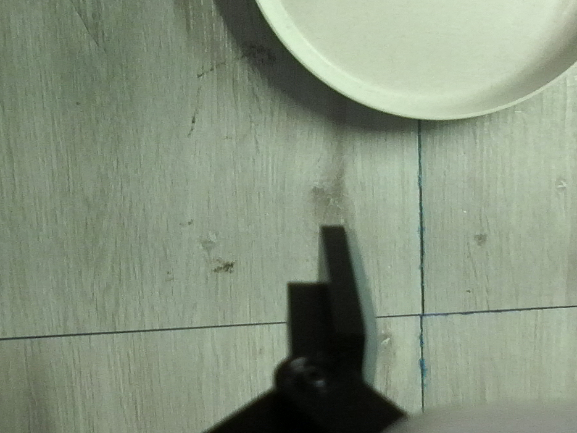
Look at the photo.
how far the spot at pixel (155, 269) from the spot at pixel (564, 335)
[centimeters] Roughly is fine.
Around 28 cm
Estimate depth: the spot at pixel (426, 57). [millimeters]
Around 433 mm
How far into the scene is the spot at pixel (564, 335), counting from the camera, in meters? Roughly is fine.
Around 0.46 m
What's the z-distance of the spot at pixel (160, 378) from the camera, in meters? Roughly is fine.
Around 0.44 m
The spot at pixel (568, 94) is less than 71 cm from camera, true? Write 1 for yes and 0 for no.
1
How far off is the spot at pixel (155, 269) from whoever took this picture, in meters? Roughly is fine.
Around 0.43 m
